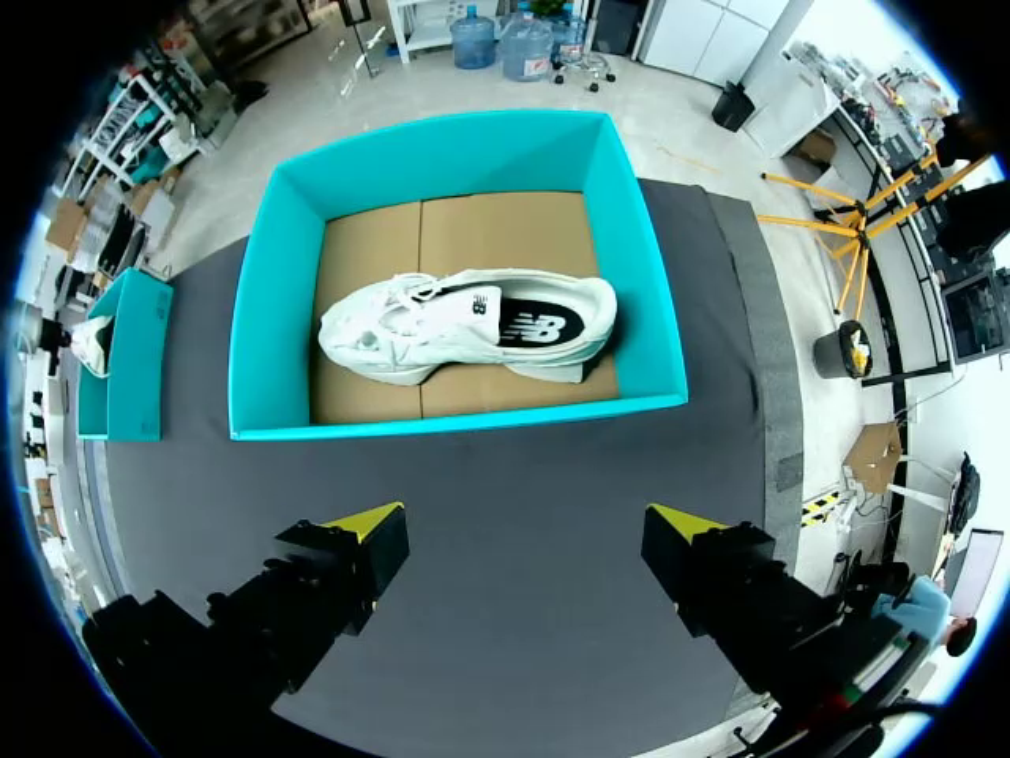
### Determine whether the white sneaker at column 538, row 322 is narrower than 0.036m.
No

